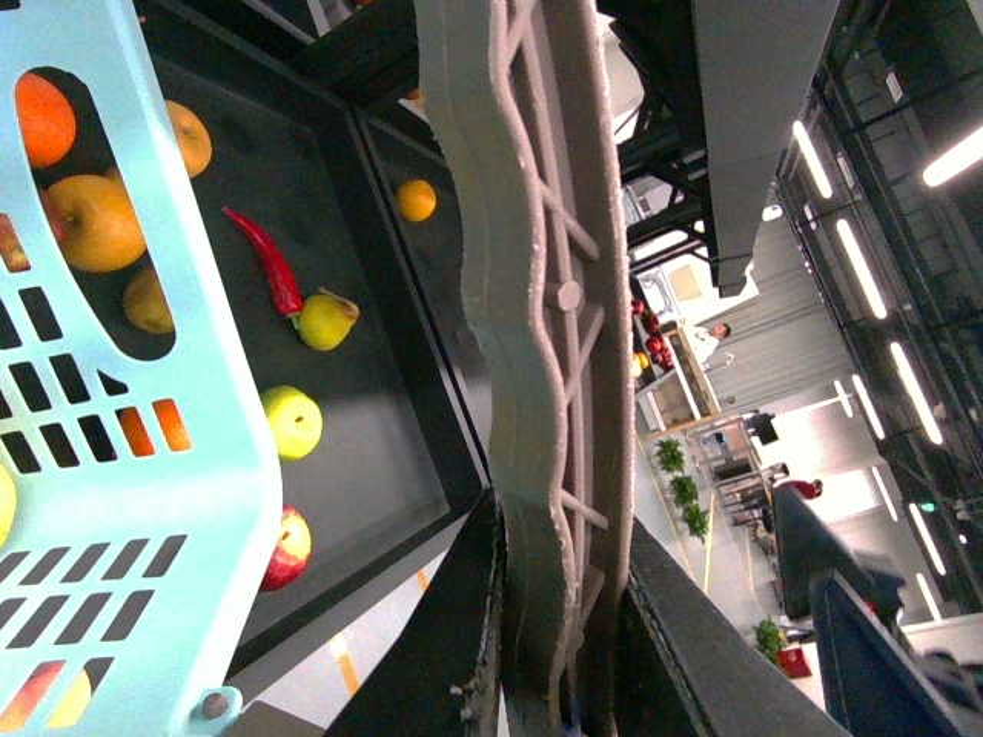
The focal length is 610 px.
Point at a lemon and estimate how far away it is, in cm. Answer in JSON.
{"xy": [326, 321], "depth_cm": 73.8}
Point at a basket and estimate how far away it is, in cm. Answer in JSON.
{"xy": [134, 559], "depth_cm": 24.0}
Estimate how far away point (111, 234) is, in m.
0.504
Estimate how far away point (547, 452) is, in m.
0.068
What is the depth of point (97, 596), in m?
0.232
